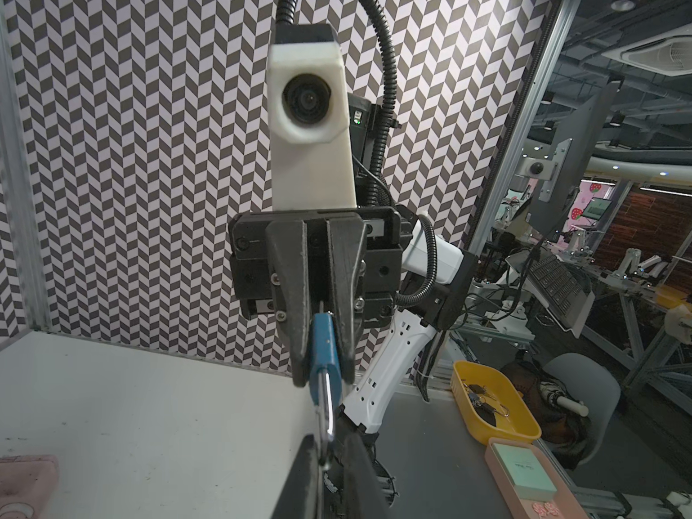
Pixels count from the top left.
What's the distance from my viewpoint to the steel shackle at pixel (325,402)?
About 95 mm.

